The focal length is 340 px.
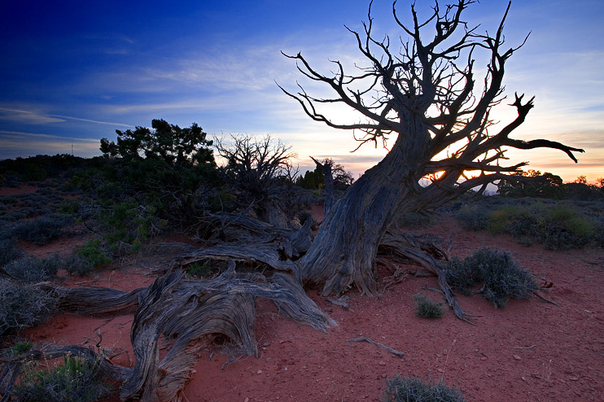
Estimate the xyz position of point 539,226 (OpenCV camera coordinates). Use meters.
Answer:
(6.91, 0.75, 9.78)

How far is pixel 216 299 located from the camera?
4465 millimetres

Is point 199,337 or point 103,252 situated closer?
point 199,337

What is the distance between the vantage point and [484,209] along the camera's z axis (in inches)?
529

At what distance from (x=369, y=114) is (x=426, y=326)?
3.41m

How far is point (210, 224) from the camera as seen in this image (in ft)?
30.5

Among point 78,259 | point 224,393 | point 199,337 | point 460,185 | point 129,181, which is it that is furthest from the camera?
point 129,181

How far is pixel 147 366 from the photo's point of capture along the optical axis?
3.12 metres

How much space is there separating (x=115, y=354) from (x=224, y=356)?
49.1 inches

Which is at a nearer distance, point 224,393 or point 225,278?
point 224,393

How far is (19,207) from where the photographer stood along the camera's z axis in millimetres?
17634

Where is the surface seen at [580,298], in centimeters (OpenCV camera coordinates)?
(473, 165, 567)

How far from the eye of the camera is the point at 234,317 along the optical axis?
439 cm

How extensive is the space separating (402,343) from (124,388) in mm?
3135

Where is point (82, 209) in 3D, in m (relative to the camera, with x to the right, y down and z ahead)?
(-6.24, 0.25, 9.62)

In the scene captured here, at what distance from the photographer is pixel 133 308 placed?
17.8ft

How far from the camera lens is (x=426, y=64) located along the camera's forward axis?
5.64 meters

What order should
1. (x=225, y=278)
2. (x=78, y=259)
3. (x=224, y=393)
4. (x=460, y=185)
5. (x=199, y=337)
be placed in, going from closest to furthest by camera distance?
(x=224, y=393), (x=199, y=337), (x=225, y=278), (x=460, y=185), (x=78, y=259)

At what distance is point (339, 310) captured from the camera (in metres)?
5.34

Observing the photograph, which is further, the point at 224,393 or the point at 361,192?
the point at 361,192

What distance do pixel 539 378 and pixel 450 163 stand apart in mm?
3423

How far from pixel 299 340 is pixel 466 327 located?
2.36 meters

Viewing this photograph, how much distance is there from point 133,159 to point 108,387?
24.9 feet
